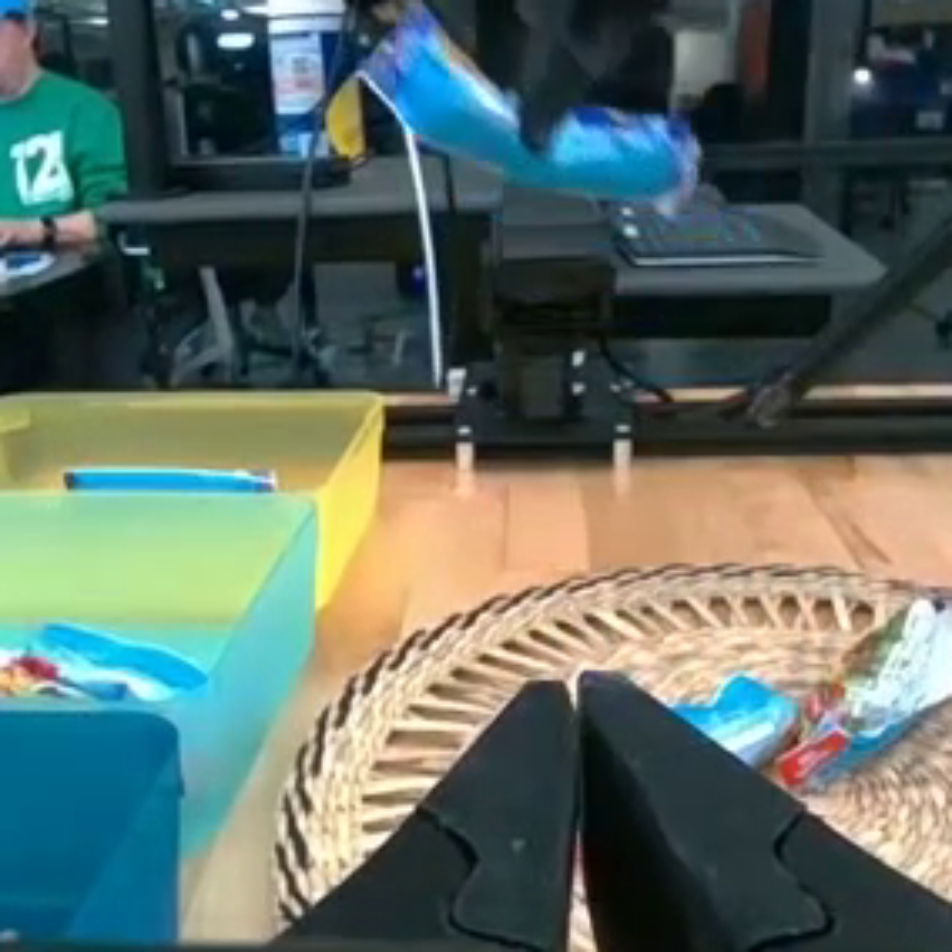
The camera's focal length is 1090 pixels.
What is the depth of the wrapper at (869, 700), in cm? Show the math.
Real size ≈ 3.3 cm
Edges: (841, 666), (899, 735)
Size in pixels = √((899 − 841)² + (735 − 666)²) = 90 px
Depth = focal length × real size ÷ size in pixels = 1090 × 3.3 ÷ 90 = 40.0 cm
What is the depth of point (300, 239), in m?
1.049
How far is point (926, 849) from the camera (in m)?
0.352
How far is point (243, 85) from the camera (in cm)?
136.4
